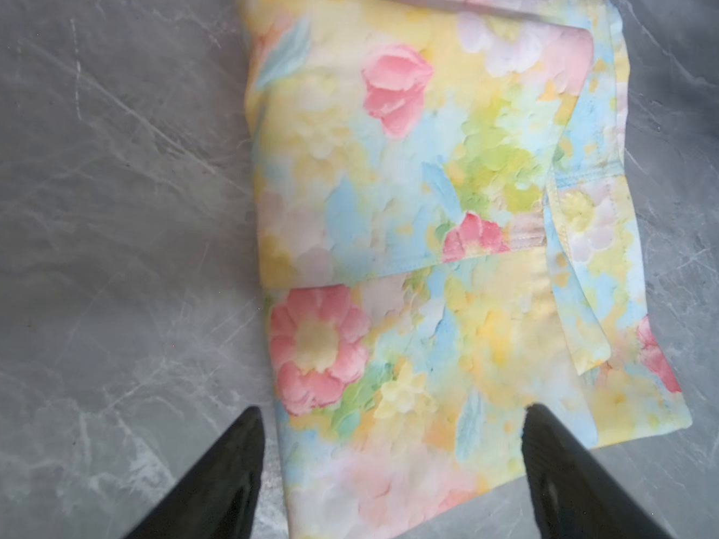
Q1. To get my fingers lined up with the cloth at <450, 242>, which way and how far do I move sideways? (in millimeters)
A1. It's 24 millimeters right.

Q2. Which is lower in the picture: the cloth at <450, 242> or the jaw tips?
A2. The jaw tips are lower in the picture.

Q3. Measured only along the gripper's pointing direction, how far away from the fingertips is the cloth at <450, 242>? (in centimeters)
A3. 8.6 centimeters or so.

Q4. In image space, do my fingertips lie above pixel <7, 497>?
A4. Yes.

